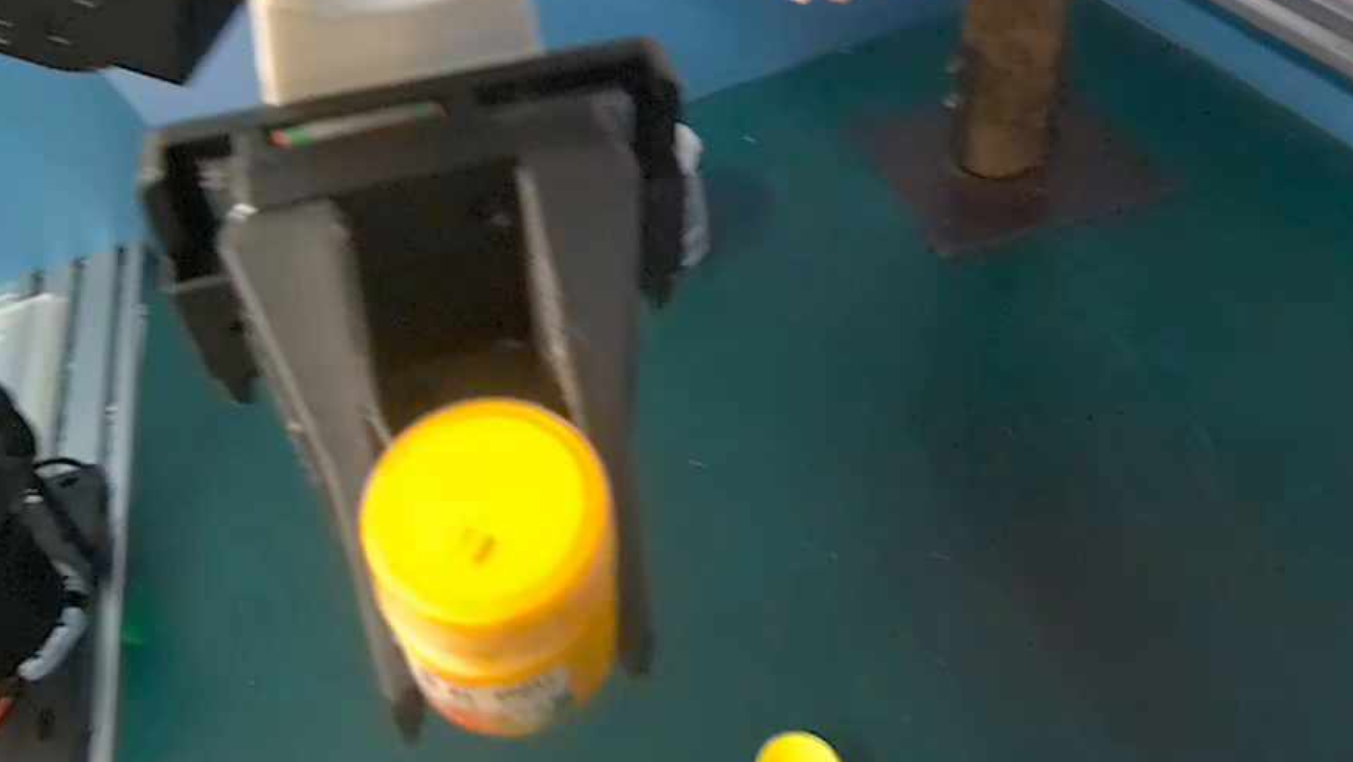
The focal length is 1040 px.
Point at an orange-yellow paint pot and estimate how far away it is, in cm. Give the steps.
Position in the image: (491, 548)
Opposite edges: (378, 604), (613, 532)
Span in the image = √((613 − 378)² + (604 − 532)²) = 246 px
Real span ≈ 3.0 cm
Depth = focal length × real span ÷ span in the image = 1040 × 3.0 ÷ 246 = 12.7 cm
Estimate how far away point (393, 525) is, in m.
0.132
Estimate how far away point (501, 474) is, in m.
0.135
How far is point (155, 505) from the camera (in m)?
0.584
